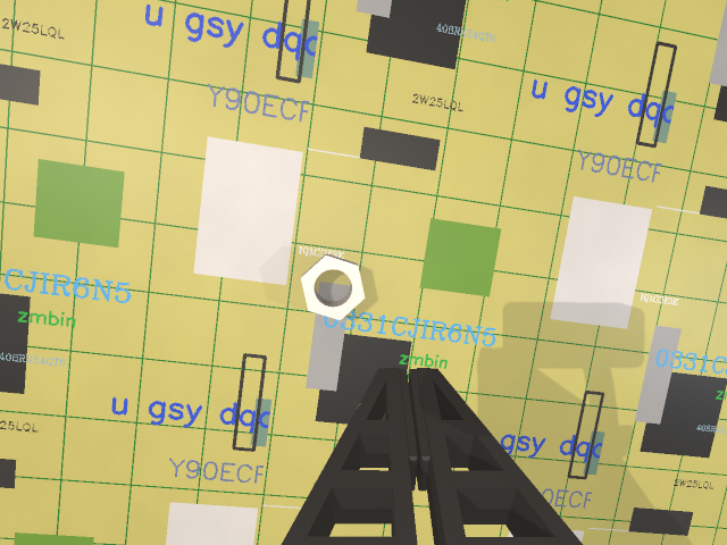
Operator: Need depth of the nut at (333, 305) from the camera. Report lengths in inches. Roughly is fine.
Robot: Around 9 in.
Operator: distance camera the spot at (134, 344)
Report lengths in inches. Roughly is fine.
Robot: That's 9 in.
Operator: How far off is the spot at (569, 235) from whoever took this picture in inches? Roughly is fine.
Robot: The camera is 10 in from the spot at (569, 235).
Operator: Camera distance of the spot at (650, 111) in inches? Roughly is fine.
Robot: Maybe 9 in.
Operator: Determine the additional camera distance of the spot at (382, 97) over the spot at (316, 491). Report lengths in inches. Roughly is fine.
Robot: The spot at (382, 97) sits 6 in further back.
